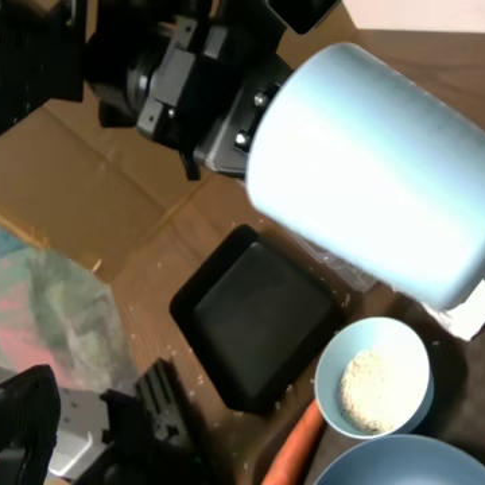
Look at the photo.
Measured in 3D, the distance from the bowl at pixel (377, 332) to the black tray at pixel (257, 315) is twenty-two centimetres.
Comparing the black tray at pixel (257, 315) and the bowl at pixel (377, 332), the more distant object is the black tray.
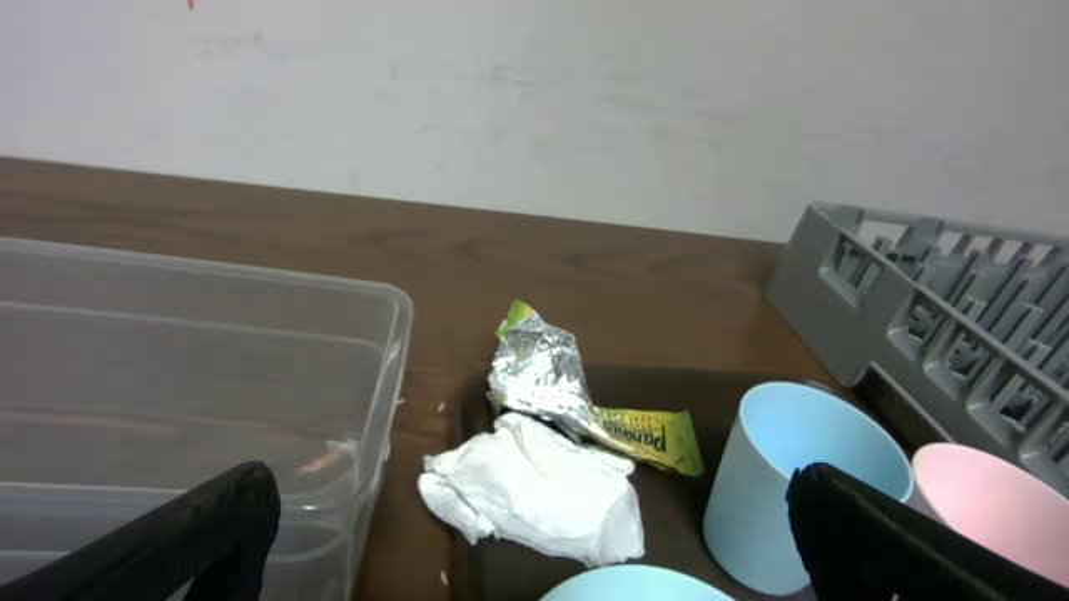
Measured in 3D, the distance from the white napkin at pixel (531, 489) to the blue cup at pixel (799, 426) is fourteen centimetres.
